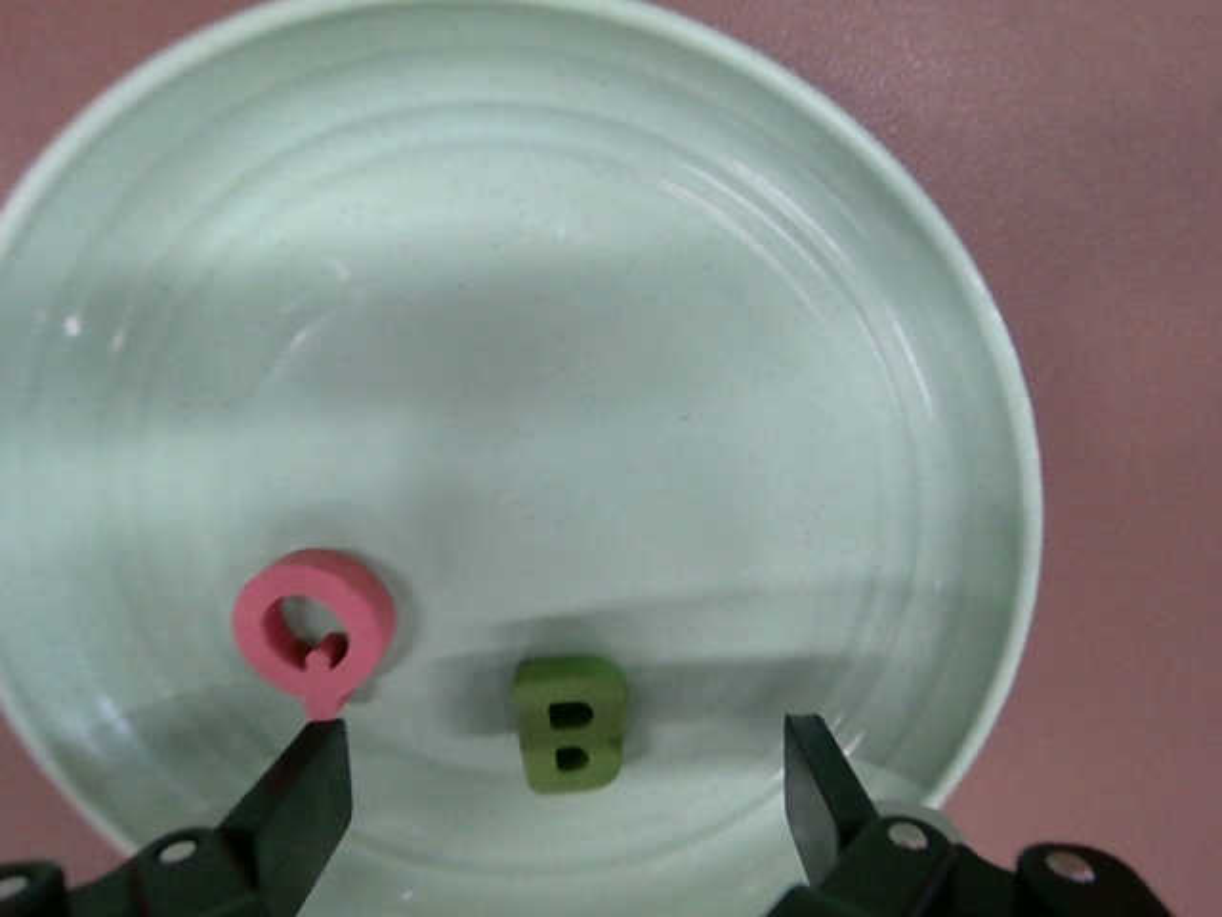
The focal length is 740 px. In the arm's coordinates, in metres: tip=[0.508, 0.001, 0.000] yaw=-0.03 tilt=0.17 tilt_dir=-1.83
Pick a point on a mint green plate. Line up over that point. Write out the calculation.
Mint green plate: pixel (573, 289)
Going straight down, the gripper lands at: (566, 730)
Gap right in the picture ≈ 0.004 m
Gap up in the picture ≈ 0.096 m
Picture right, in the arm's axes = (cos(yaw), sin(yaw)) = (cos(-0.03), sin(-0.03)) = (1.000, -0.030)
Picture up, in the arm's axes = (-sin(yaw), cos(yaw)) = (0.030, 1.000)
Move = gap right × picture right + gap up × picture up = 0.004 × (1.000, -0.030) + 0.096 × (0.030, 1.000) = (0.007, 0.096) m
Target = tip + move = (0.508, 0.001) + (0.007, 0.096) = (0.515, 0.097) m
Length of the move = √(0.007² + 0.096²) = 0.096 m
Lined up before the move (within 0.02 m)? 0.096 ≥ 0.02, so no
